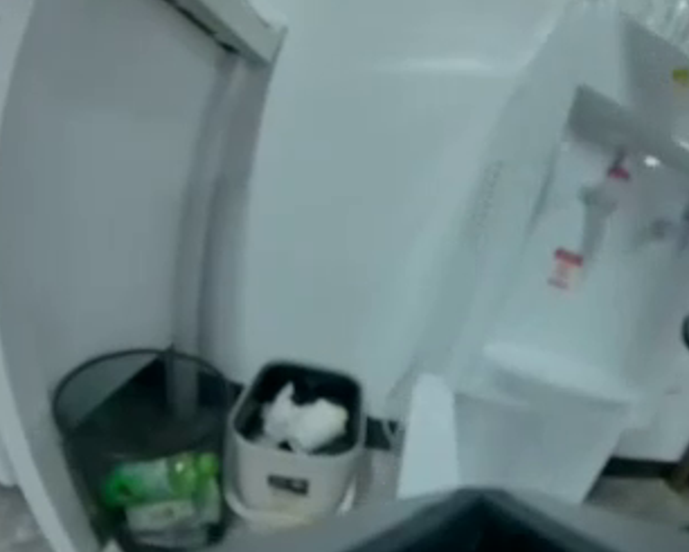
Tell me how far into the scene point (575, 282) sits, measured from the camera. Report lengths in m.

~0.31 m

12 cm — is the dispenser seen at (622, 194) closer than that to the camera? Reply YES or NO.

NO

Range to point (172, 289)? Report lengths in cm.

~66 cm

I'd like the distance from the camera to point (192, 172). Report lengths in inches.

~25 in

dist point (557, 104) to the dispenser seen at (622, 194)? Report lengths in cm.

~13 cm

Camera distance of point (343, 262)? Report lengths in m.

~0.66 m

